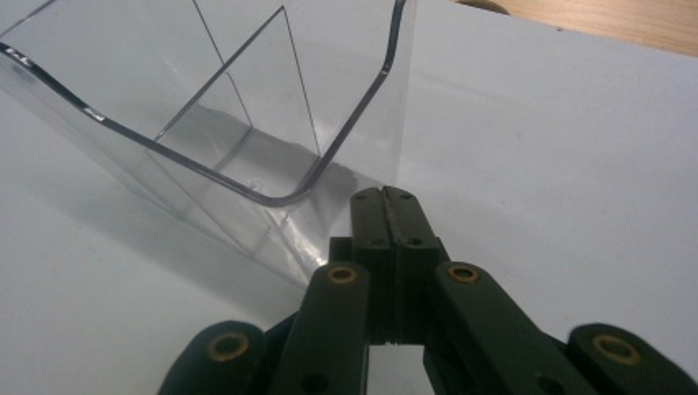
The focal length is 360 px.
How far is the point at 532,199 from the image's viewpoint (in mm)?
157

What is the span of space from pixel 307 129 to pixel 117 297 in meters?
0.12

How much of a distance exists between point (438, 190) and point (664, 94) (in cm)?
12.9

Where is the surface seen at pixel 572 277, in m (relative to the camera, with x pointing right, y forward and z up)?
(0.088, 0.140, -0.032)

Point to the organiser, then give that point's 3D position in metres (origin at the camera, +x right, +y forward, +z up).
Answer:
(223, 116), at (-0.067, 0.192, 0.044)

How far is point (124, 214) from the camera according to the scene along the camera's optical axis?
170 mm

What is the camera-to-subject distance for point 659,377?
0.05 m

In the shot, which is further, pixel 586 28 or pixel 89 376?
pixel 586 28

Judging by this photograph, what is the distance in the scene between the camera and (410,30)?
0.22 meters

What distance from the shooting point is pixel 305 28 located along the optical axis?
221mm

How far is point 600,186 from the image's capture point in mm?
158

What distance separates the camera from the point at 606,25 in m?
0.23

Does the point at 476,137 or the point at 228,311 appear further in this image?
the point at 476,137

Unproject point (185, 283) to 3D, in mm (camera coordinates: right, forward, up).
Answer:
(-69, 151, -37)

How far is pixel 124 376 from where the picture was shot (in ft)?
0.45

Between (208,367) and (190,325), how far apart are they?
0.11 meters

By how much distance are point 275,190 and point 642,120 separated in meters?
0.18
